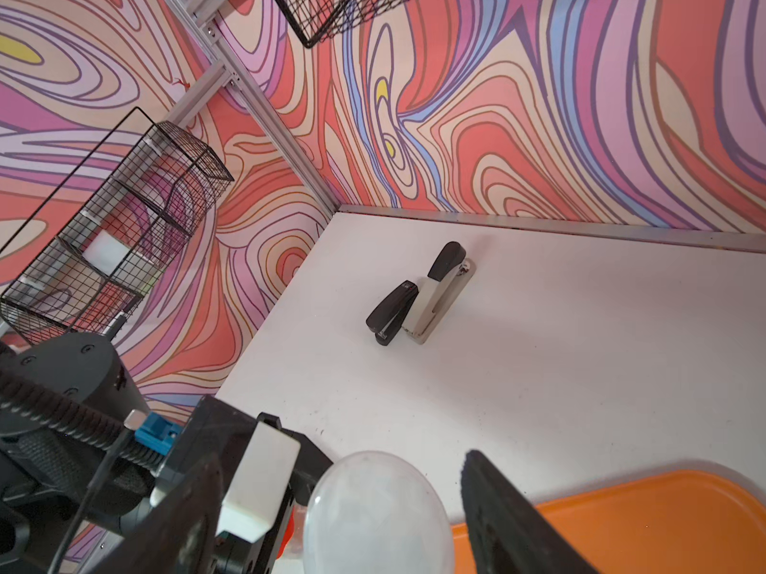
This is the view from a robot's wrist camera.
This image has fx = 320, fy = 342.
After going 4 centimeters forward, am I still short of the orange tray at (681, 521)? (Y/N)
Y.
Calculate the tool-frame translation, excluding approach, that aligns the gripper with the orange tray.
Right 28.3 centimeters; down 19.9 centimeters.
